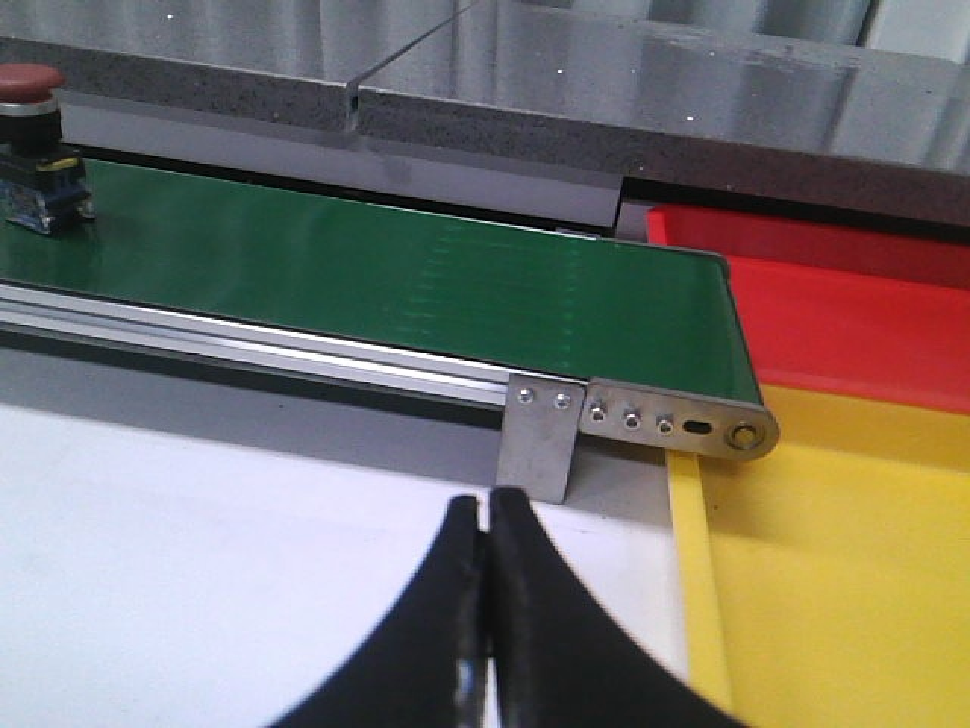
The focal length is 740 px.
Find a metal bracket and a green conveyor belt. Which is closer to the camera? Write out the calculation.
Metal bracket: at (543, 408), depth: about 32.5 cm
Green conveyor belt: at (513, 296), depth: about 37.4 cm
Comparison: 32.5 < 37.4
Closer: metal bracket
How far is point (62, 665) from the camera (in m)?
0.262
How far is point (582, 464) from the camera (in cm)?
37.6
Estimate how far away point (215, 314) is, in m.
0.333
